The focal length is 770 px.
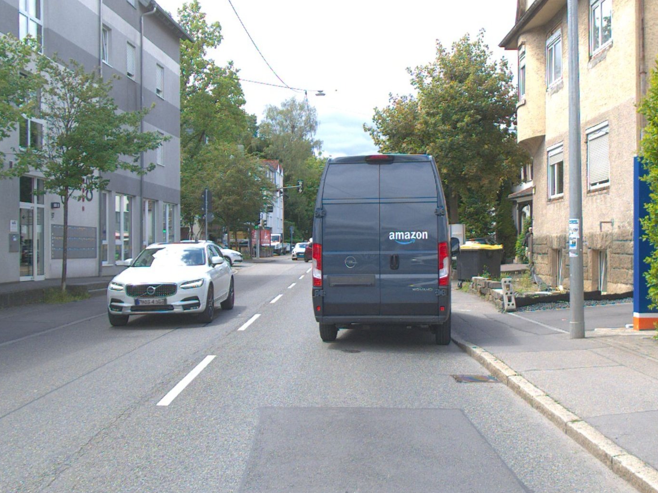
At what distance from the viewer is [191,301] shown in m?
14.5

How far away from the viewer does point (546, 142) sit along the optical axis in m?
23.5

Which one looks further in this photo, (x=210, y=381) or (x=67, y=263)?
(x=67, y=263)

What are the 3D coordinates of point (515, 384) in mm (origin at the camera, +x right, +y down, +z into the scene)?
(2008, 1421, 8281)

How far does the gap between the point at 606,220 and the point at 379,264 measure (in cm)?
977

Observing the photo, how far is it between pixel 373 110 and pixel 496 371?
851 inches

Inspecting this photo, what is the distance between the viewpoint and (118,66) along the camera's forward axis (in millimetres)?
29576

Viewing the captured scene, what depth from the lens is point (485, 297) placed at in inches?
747

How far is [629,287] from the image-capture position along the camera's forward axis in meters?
17.1

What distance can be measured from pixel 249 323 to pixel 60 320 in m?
4.35

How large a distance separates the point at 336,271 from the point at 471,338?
2666mm

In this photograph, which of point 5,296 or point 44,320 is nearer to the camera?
point 44,320

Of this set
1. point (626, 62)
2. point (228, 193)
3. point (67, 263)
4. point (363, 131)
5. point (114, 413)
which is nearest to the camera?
point (114, 413)

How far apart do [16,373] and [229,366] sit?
2.67m

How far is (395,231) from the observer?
10892 mm

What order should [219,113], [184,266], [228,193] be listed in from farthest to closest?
[219,113], [228,193], [184,266]

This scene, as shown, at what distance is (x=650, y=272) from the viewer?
1107 cm

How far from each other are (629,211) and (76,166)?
13.9m

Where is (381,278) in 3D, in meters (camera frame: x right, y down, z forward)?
(0.74, 0.43, 10.91)

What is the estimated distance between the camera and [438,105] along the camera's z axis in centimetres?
2948

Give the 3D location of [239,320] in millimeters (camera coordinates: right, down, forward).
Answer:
(-1763, 1389, 15224)

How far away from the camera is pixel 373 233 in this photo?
10.9 metres
